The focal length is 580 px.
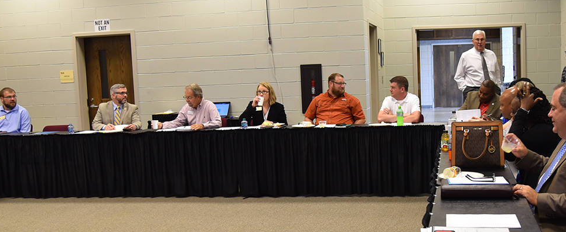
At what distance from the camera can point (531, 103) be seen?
3367 millimetres

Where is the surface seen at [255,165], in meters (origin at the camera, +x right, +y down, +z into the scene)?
(-0.26, 0.47, 5.53)

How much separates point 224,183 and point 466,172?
3.04 meters

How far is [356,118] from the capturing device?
6.06m

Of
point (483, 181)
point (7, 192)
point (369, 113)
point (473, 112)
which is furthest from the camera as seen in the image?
point (369, 113)

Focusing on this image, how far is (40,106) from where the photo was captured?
8.21m

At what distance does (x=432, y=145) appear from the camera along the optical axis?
5.26 m

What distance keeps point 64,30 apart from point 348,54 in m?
3.93

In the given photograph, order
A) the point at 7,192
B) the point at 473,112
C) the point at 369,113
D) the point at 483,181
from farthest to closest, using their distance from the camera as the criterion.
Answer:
the point at 369,113, the point at 7,192, the point at 473,112, the point at 483,181

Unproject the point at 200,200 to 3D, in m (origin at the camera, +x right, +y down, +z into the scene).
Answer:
(-0.79, 0.81, 5.53)

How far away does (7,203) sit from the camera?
5802 mm

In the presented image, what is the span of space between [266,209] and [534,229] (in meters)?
3.27

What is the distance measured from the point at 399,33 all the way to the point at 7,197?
19.7 feet

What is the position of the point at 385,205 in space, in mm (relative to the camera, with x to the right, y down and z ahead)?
(895, 779, 5098)

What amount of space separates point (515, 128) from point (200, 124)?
3.23 m

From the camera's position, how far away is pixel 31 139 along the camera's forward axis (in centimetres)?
585

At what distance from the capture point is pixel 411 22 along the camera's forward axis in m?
8.99

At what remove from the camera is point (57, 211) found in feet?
17.5

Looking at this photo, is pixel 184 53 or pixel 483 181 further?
pixel 184 53

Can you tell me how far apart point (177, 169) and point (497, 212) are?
12.7 ft

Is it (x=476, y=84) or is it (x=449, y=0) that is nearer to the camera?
(x=476, y=84)

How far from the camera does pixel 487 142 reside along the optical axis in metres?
3.15

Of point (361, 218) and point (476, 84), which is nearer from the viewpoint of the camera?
point (361, 218)
